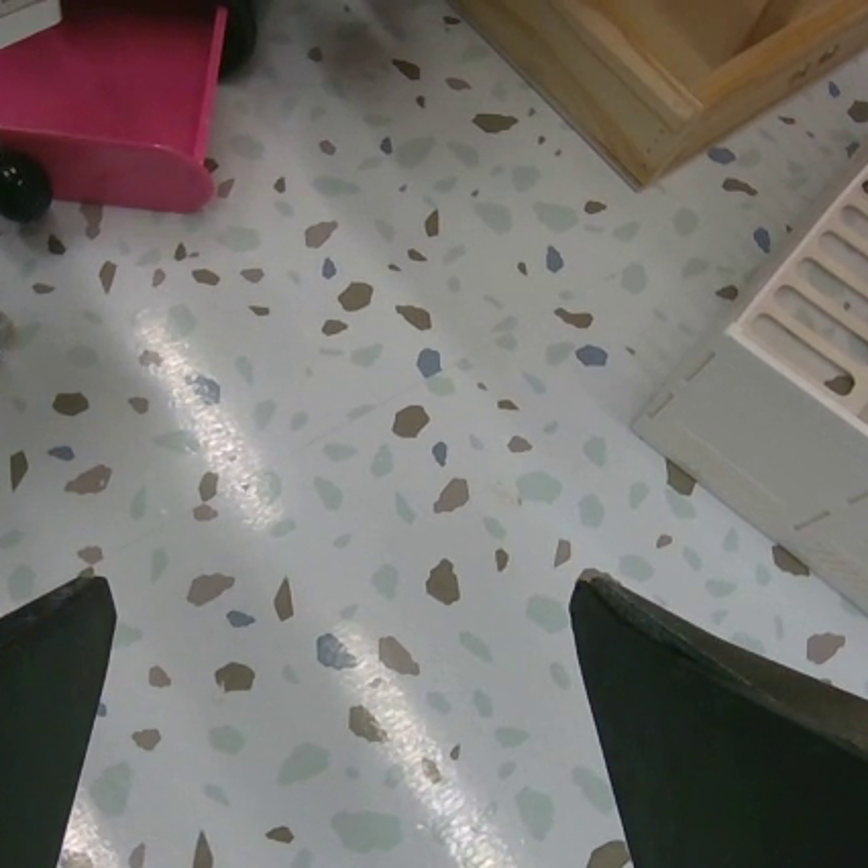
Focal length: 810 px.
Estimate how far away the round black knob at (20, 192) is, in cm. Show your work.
Physical size: about 3.0 cm
Endpoints: (11, 219), (32, 157)
Size in the image = sqrt((32 - 11)^2 + (219 - 157)^2) = 65 px
Depth = focal length * physical size / size in the image = 810 * 3.0 / 65 = 37.4 cm
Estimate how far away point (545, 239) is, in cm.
41.4
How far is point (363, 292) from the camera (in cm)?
39.6
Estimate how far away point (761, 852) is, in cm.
8.3
